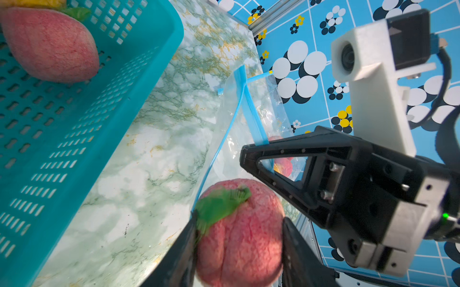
The teal basket at pixel (66, 124) lies roughly 9.1 inches from the fingertips.
